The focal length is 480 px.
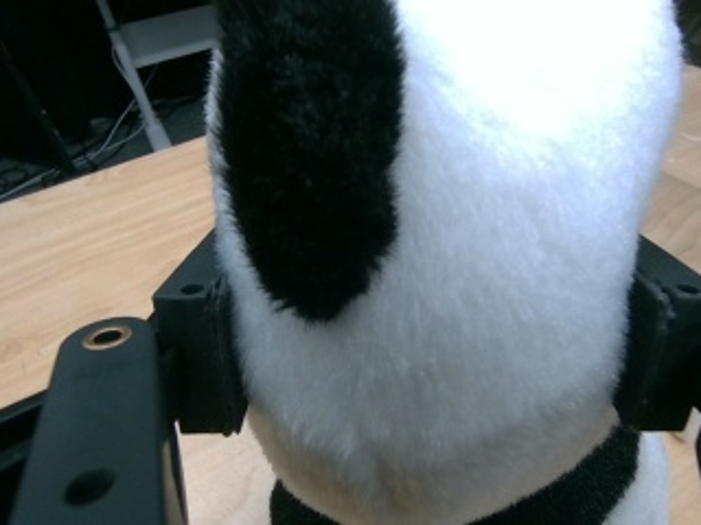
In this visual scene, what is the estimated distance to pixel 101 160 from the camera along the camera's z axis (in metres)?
1.705

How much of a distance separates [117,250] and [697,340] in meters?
0.365

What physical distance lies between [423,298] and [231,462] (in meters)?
0.199

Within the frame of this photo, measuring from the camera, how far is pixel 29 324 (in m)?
0.312

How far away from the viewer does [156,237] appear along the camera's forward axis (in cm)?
36.5

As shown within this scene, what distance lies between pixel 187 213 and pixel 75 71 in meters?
1.702

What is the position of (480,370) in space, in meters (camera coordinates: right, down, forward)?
(0.019, 0.016, 0.068)

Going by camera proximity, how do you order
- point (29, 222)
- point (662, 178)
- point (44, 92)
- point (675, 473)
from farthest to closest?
point (44, 92)
point (29, 222)
point (662, 178)
point (675, 473)

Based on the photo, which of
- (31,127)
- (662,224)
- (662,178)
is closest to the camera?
(662,224)

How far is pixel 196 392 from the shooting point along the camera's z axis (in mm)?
80

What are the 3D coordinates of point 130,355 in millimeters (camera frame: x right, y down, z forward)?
(-32, 14, 71)

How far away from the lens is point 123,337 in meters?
0.076

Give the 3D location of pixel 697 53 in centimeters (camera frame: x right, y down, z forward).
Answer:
(26.0, -15.7, 33.4)

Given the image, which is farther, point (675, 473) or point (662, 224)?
point (662, 224)

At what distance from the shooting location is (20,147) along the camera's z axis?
1586 mm

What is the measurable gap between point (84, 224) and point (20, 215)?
6.2cm

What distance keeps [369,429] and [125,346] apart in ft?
0.127

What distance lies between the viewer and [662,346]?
0.072 m

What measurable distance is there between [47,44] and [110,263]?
1679 mm

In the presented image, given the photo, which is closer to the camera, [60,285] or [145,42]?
[60,285]

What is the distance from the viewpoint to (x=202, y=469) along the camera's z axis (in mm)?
229

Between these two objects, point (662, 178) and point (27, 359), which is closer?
point (27, 359)

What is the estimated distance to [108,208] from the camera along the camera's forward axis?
399 mm
